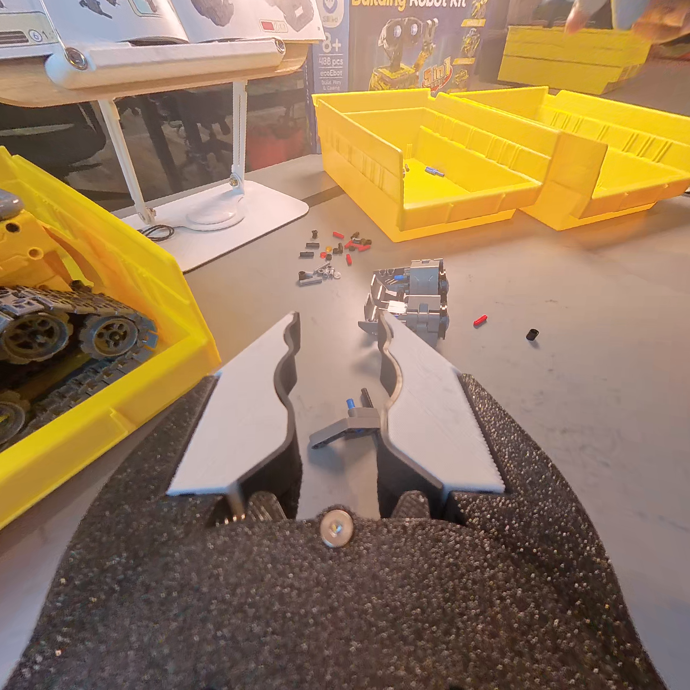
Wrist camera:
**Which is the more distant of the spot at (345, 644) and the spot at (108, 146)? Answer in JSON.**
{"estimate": "spot at (108, 146)"}

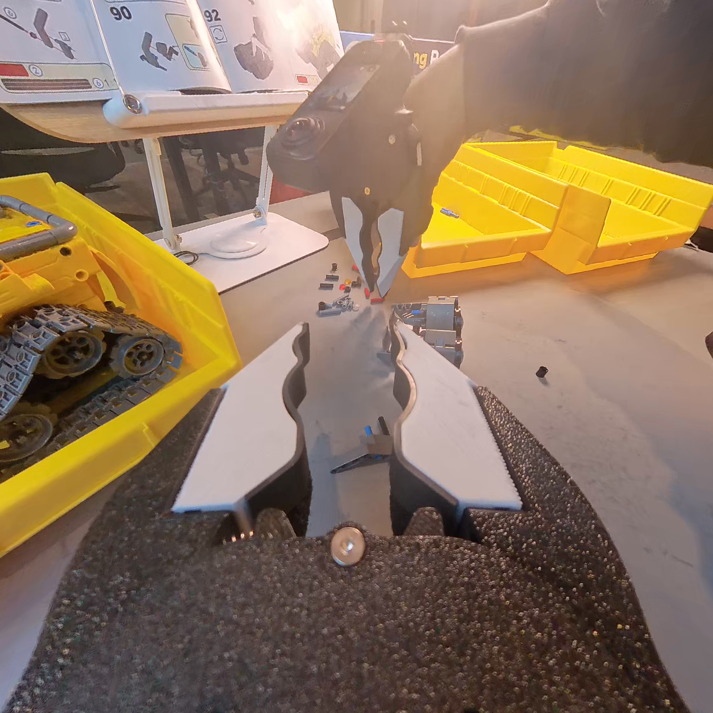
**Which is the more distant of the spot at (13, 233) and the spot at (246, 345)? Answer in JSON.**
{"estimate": "spot at (246, 345)"}

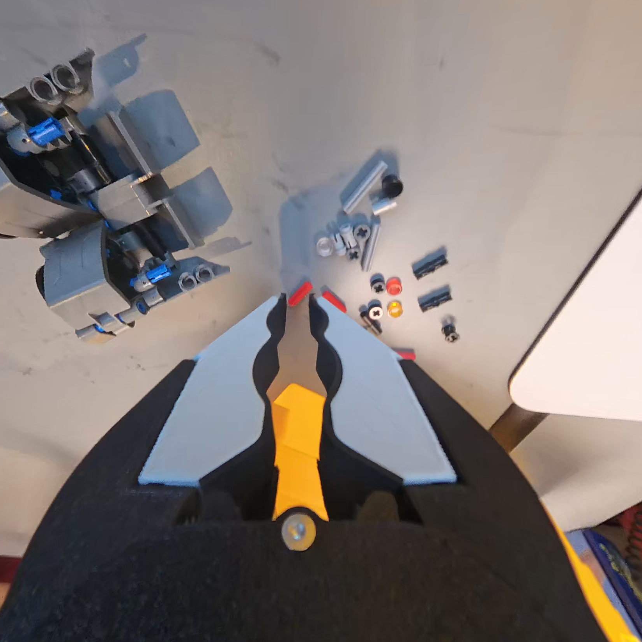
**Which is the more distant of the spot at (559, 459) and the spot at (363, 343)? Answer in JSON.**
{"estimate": "spot at (559, 459)"}

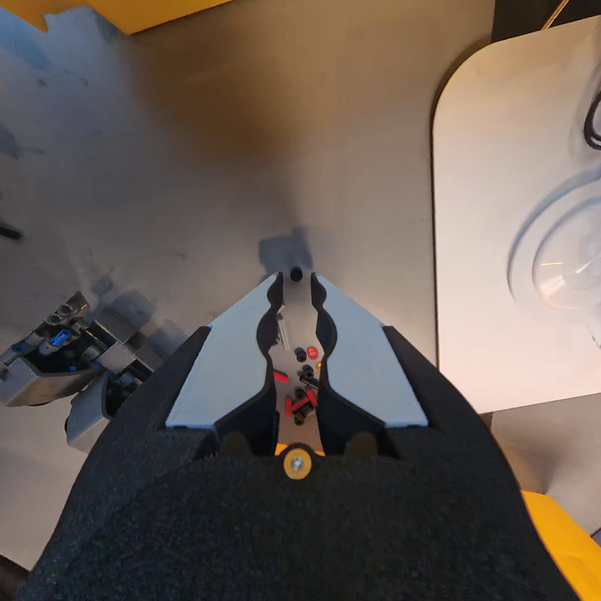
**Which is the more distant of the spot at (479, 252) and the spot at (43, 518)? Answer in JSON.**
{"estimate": "spot at (43, 518)"}

